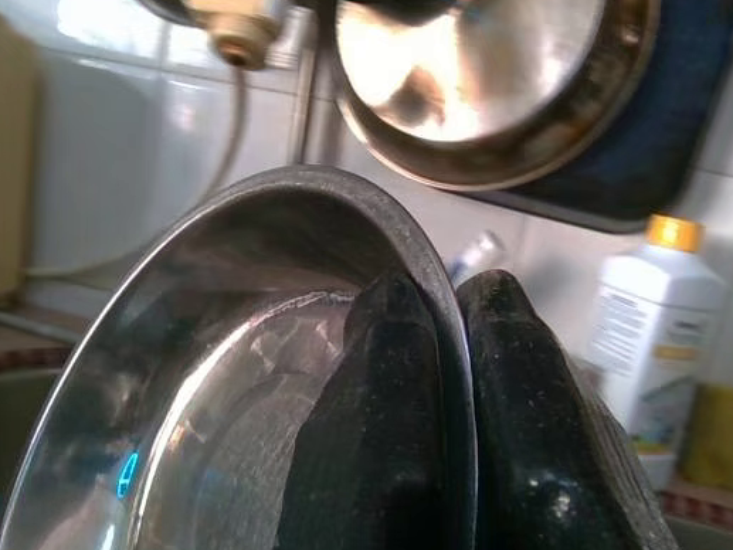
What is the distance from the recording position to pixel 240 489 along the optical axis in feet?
0.521

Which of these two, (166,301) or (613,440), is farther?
(166,301)

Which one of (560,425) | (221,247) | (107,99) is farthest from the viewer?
(107,99)

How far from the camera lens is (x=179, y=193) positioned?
571 mm

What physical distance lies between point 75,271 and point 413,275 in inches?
23.14

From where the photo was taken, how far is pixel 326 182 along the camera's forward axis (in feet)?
0.414

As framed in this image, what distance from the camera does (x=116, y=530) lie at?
17.8cm

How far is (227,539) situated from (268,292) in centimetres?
6.9

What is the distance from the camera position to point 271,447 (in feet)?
0.514

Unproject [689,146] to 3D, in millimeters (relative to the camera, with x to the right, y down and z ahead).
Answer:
(255, -101, 437)

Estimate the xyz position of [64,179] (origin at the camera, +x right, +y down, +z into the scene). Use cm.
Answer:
(-30.7, -9.8, 59.1)

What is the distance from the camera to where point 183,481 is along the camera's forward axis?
0.174m

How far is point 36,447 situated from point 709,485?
0.519 m

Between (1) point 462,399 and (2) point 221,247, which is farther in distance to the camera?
(2) point 221,247

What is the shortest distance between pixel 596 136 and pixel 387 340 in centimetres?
41.6

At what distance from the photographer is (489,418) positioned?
6.7cm

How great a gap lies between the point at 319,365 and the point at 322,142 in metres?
0.407

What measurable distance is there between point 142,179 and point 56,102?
0.389 feet

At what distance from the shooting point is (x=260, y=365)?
0.566ft

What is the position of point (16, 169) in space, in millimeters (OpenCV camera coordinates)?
(-335, -101, 556)

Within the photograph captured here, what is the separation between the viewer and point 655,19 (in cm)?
40.7

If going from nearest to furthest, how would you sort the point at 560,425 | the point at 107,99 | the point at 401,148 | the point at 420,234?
the point at 560,425, the point at 420,234, the point at 401,148, the point at 107,99

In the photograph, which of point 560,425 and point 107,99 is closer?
point 560,425
